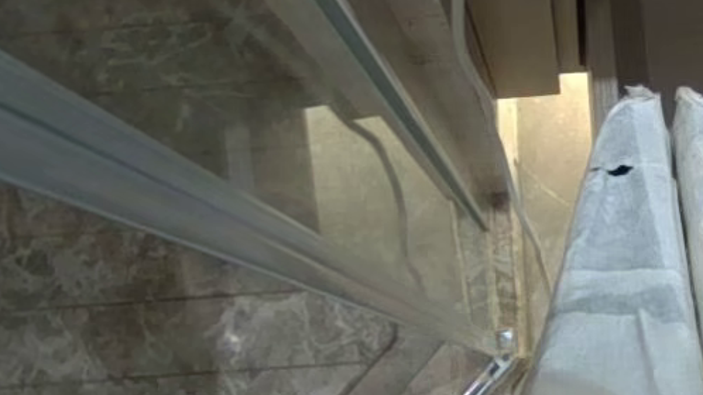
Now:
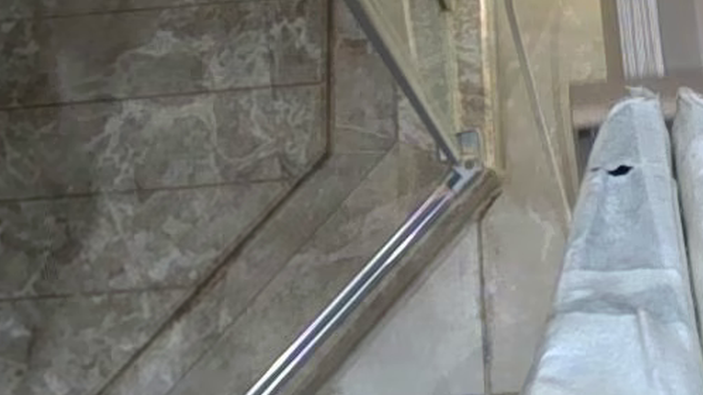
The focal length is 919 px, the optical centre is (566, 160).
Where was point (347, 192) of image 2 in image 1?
[411, 373]
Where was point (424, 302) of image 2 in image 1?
out of view
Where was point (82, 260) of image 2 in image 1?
out of view
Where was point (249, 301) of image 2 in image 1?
out of view
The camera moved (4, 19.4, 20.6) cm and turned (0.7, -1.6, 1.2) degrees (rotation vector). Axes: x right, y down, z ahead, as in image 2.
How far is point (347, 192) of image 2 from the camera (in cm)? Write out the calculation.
Same point in image 1: (411, 373)
Lens distortion: small
With the camera's turn undone = (411, 373) rotated by (-0.7, 1.6, -1.2) degrees = (441, 387)
Disparity in y = 387 - 192 = 195 px
Pixels from centre = 387 - 160 = 227 px
Depth = (focal length * move down - pixels from centre * move ahead) / disparity = (919 * 19.4 - 227 * 20.6) / 195 = (17828.6 - 4676.2) / 195 = 13152.4 / 195 = 67.4 cm
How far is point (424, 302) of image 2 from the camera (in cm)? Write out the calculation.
Same point in image 1: out of view, so can't triangulate
Depth: about 67.2 cm
